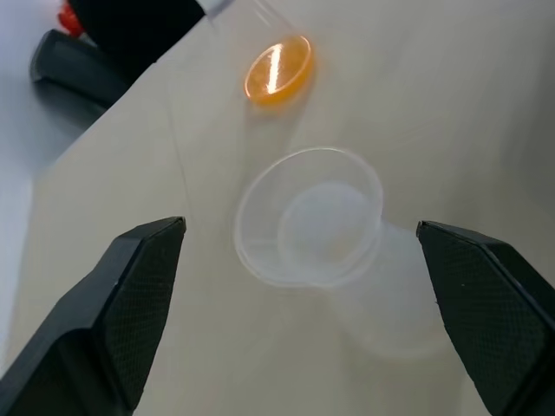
Checking: how far is the spot at pixel (528, 334) from my camera right now?
Answer: about 2.4 inches
Kindly provide the distance between the spot at pixel (168, 248) and the spot at pixel (35, 88).
Answer: about 39.8 inches
Give the depth of the spot at pixel (168, 248) relative to the camera.
Answer: about 3.4 inches
Estimate how far the spot at pixel (37, 139) lies from the spot at pixel (528, 334) in the physical scene.
Answer: about 39.2 inches
